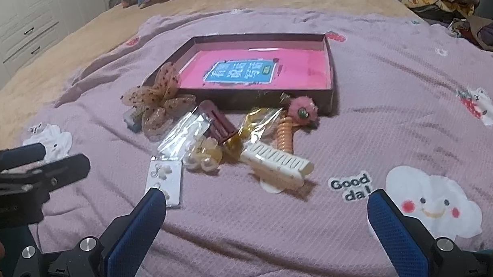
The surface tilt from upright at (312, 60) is 87 degrees.
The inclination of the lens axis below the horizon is 45 degrees.
